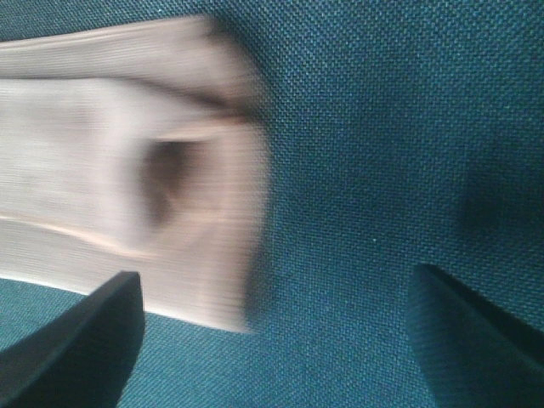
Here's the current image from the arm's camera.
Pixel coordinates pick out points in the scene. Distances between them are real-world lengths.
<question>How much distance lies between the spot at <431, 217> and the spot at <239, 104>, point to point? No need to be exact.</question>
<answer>8 centimetres</answer>
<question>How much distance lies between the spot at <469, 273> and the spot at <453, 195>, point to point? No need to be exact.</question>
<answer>3 centimetres</answer>
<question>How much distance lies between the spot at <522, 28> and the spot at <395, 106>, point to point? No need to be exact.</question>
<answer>4 centimetres</answer>
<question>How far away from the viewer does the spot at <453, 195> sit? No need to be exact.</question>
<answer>14 centimetres</answer>
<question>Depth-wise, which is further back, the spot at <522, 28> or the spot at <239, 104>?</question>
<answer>The spot at <239, 104></answer>
